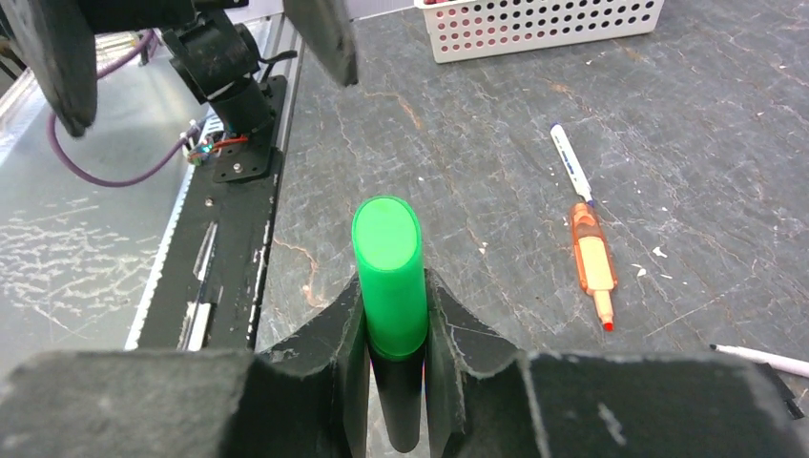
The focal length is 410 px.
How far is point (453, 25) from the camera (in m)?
0.50
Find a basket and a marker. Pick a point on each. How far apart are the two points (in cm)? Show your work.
Basket: at (476, 28), depth ≈ 49.8 cm
Marker: at (582, 188), depth ≈ 37.8 cm
Gap in the image plane ≈ 22.0 cm
Depth gap = 49.8 − 37.8 = 12.0 cm
Straight-line distance = √(gap in the image plane² + depth gap²) = √(22.0² + 12.0²) = 25.1 cm
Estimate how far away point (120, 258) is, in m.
0.45
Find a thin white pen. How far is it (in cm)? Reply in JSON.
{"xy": [782, 363], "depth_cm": 26.8}
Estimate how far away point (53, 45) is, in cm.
9.7
